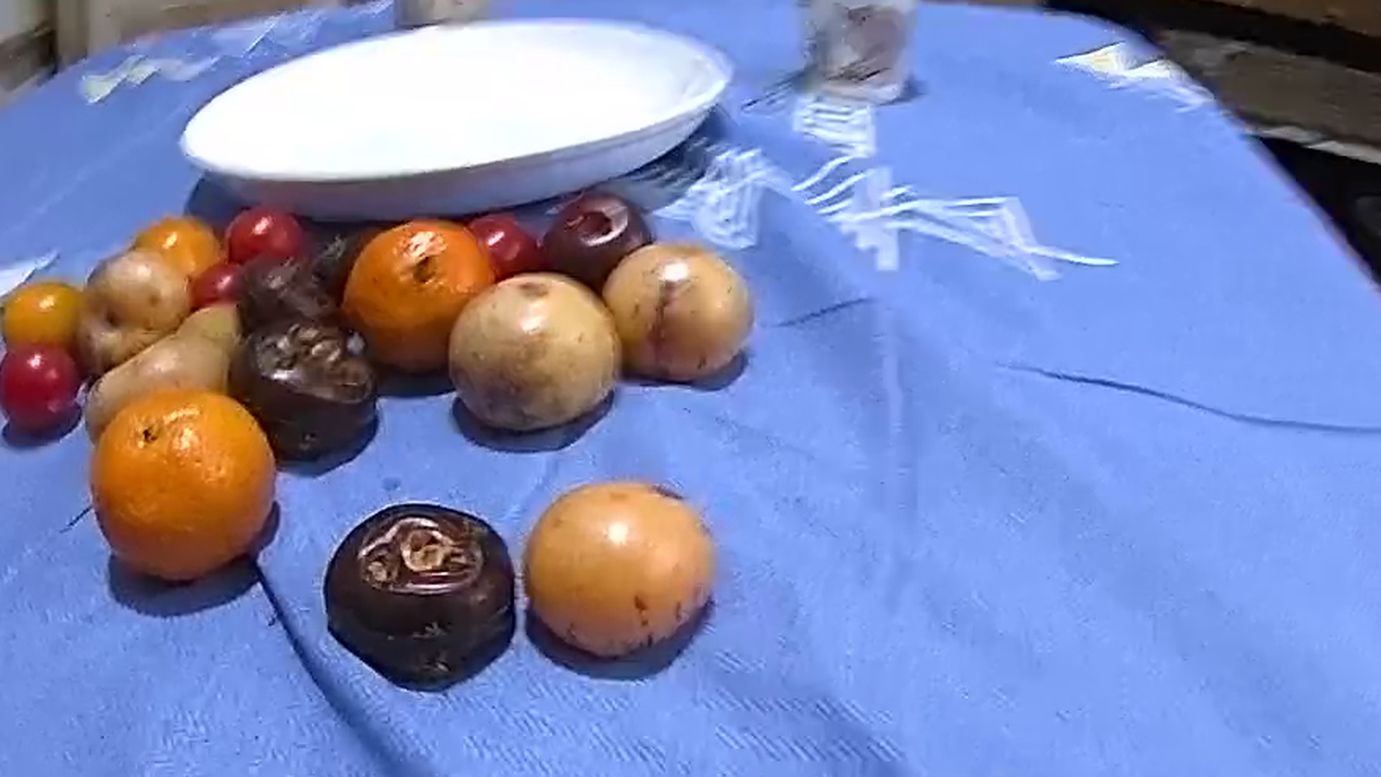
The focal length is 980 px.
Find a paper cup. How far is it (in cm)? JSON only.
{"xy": [858, 14], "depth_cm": 44.3}
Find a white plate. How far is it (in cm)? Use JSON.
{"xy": [464, 114], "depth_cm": 47.1}
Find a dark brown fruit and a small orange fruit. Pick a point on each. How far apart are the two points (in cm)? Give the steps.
Dark brown fruit: at (420, 590), depth ≈ 19.7 cm
Small orange fruit: at (621, 566), depth ≈ 19.5 cm
Gap in the image plane ≈ 4.1 cm
Depth gap = 19.7 - 19.5 = 0.2 cm
Straight-line distance = √(gap in the image plane² + depth gap²) = √(4.1² + 0.2²) = 4.1 cm
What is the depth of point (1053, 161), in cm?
41.3
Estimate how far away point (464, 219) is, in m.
0.367
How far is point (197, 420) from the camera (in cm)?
21.7
